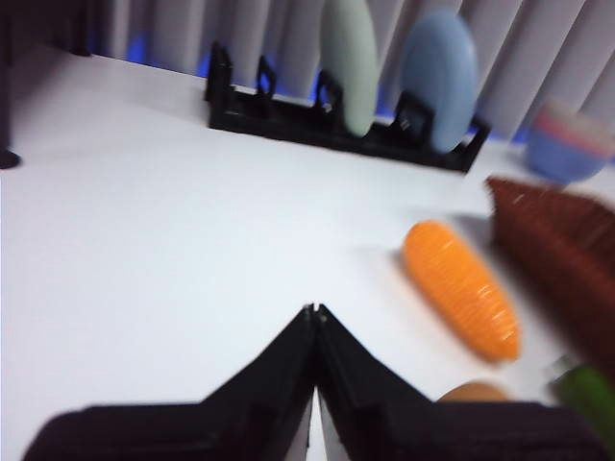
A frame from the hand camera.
camera depth of the surface at (493, 92)	37 inches
the surface at (447, 16) camera depth	23 inches
the surface at (339, 384) z-depth	3 inches
true distance the surface at (169, 188) to the surface at (294, 85)	18 inches
the surface at (221, 249) depth value	13 inches
distant one of the surface at (169, 188), the surface at (587, 144)	the surface at (587, 144)
range the surface at (221, 249) to the surface at (447, 16)	18 inches
